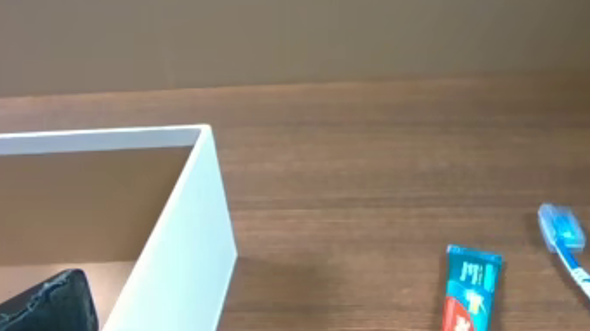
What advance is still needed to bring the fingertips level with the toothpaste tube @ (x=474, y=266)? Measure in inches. ~7.9 inches
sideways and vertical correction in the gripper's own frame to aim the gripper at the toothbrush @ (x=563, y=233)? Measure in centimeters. Right 12.1 centimeters and down 16.7 centimeters
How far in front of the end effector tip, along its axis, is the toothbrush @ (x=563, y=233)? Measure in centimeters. ~22.9 centimeters
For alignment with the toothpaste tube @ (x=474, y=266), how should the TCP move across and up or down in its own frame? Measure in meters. Right 0.058 meters and down 0.170 meters
